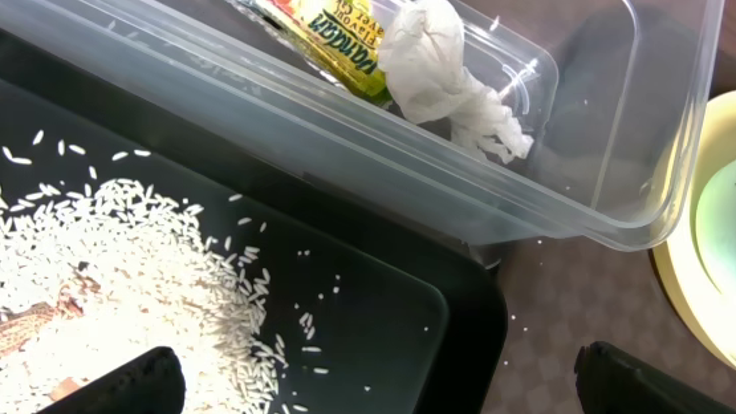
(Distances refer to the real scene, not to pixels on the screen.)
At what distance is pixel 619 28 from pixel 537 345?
15.9cm

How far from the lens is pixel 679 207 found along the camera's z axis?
5.21 inches

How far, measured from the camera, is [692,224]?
24.8 cm

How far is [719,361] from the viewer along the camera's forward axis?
24.5 centimetres

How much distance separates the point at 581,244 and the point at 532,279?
0.04m

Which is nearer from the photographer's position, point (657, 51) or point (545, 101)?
point (657, 51)

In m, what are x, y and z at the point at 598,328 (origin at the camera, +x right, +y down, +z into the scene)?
(0.128, 0.067, 0.233)

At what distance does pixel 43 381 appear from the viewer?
17.4cm

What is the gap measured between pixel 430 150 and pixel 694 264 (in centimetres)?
21.3

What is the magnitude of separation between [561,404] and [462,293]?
0.08 meters

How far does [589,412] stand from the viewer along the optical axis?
85 mm

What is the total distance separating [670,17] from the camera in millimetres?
170

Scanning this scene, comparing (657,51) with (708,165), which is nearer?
(657,51)

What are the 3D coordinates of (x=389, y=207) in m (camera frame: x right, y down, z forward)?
(0.009, 0.000, 0.191)

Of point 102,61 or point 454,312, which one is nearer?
point 102,61

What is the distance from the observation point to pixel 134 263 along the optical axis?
18.9cm

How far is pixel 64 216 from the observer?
0.19 meters

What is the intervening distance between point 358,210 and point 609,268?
154mm

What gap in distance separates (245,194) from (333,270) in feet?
0.18

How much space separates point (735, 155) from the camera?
10.65 inches

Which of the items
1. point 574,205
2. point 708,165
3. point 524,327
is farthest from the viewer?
point 708,165

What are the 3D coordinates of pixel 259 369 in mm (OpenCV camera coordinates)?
(-48, 72, 191)

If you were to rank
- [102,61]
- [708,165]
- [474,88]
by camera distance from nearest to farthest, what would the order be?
[102,61]
[474,88]
[708,165]
